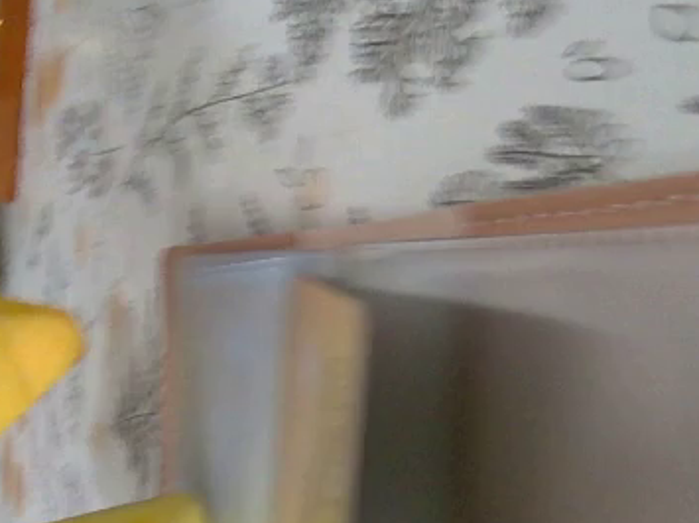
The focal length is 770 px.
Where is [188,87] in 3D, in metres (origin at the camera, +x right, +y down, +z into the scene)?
(-0.042, -0.044, 0.199)

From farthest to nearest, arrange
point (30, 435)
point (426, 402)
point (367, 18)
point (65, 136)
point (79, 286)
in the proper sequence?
point (30, 435), point (65, 136), point (79, 286), point (367, 18), point (426, 402)

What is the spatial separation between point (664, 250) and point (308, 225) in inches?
2.85

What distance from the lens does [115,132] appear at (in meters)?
0.26

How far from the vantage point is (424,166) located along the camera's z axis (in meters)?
0.11

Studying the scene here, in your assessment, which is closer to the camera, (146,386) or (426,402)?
(426,402)

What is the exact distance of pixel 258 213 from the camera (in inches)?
6.19

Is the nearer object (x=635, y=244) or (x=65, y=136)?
(x=635, y=244)

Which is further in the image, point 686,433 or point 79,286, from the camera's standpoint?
point 79,286

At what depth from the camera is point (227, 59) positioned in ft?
0.58

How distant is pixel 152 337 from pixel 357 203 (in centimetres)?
10.3

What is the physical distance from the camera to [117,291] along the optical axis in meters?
0.24

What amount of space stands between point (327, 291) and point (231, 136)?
0.201ft

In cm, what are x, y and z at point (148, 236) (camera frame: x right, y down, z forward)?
(-5.8, -0.7, 21.8)

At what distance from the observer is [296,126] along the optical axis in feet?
0.48

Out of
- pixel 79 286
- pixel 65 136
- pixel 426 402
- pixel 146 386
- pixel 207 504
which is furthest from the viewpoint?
pixel 65 136

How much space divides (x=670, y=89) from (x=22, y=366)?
0.616ft

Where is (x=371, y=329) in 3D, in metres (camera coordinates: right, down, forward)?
(0.003, 0.010, 0.117)

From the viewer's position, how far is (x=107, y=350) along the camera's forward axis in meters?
0.25

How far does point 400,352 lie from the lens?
110mm

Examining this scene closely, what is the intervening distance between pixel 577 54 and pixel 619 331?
3.2 cm

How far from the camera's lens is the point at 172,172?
203 millimetres

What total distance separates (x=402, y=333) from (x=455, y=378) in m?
0.01
